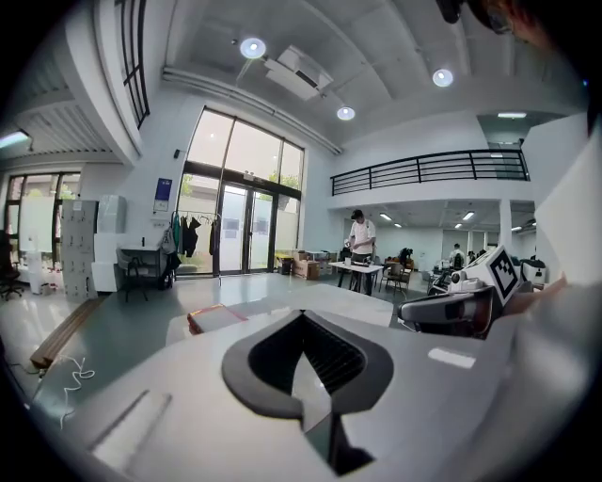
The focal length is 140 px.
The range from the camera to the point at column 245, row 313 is 0.64 metres.
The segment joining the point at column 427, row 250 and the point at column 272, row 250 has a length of 7.23 metres.
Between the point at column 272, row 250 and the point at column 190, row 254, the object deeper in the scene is the point at column 272, row 250.
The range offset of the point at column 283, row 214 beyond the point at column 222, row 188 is 1.19 metres.
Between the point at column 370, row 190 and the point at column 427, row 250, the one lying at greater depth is the point at column 427, row 250.
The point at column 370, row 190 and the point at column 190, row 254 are 4.96 metres apart.
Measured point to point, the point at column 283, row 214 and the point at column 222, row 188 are 1.89 metres apart.
